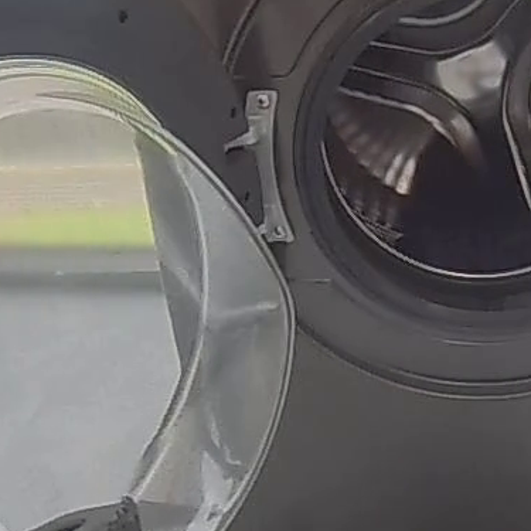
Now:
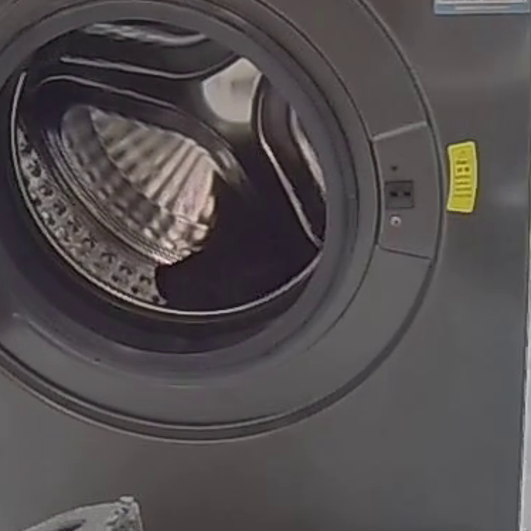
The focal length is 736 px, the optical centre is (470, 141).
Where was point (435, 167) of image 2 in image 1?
out of view
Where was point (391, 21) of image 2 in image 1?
out of view
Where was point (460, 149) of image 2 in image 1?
out of view
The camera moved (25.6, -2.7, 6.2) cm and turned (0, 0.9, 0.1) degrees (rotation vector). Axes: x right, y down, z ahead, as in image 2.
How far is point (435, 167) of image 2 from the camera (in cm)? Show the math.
Same point in image 1: out of view, so can't triangulate
Depth ≈ 53.6 cm
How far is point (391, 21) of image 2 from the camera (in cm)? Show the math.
Same point in image 1: out of view, so can't triangulate
Depth ≈ 49.6 cm
